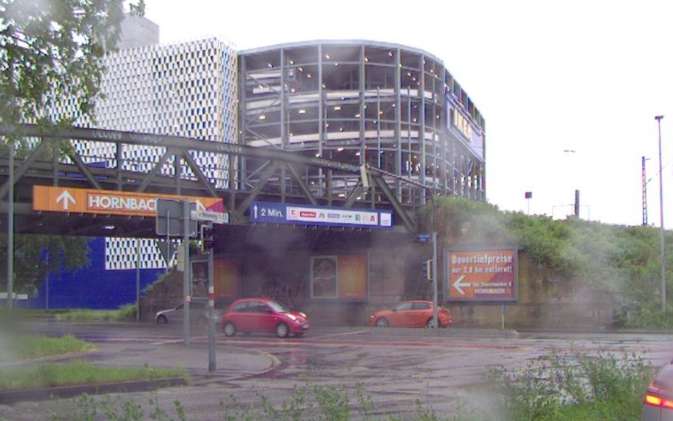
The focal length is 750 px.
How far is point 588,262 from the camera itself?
1596 inches

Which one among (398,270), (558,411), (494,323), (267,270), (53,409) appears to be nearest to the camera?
(558,411)

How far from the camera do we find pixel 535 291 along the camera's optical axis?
132 feet

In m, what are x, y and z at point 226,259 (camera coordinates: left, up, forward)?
(6.90, -2.97, 46.44)

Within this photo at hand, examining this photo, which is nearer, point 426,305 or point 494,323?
point 494,323

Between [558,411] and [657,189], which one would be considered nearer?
[558,411]

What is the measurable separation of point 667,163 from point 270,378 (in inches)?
1767

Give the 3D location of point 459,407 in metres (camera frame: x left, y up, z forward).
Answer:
(-1.07, -1.66, 6.52)

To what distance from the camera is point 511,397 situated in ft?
21.9

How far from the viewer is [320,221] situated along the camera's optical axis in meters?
40.0

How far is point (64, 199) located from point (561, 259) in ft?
82.6

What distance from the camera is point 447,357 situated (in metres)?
18.5

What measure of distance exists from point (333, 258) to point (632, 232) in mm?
19207

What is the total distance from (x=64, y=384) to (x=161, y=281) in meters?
37.0

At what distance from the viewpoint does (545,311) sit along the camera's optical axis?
40.0m

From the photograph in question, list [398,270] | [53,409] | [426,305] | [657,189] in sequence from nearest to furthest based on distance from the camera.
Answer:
[53,409], [426,305], [657,189], [398,270]

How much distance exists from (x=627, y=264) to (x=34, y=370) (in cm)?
3689

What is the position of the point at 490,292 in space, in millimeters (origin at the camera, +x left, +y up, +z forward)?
(-8158, -4277, 40785)

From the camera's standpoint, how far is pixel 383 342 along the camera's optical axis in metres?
23.4

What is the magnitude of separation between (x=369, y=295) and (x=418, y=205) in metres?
5.69

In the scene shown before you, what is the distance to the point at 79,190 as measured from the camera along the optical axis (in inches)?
1271

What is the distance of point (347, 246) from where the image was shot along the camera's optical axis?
43679 millimetres

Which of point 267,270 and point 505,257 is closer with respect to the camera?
point 505,257
